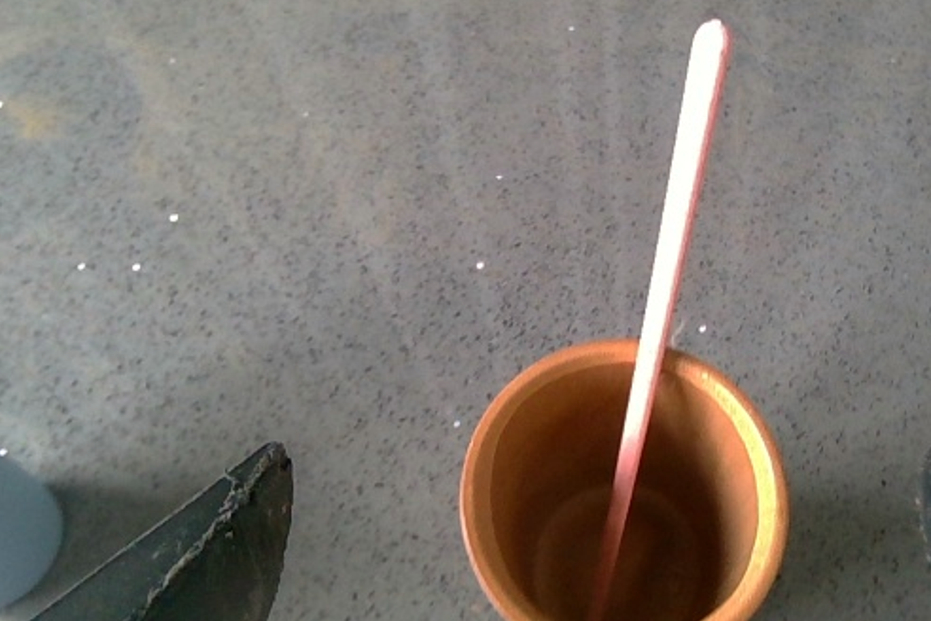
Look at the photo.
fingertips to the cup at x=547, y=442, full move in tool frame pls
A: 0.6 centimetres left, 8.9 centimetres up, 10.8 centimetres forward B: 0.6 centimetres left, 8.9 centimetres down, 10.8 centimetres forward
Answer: B
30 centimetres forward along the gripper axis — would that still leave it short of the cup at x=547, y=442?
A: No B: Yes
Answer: A
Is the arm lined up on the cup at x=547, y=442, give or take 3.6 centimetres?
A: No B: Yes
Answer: A
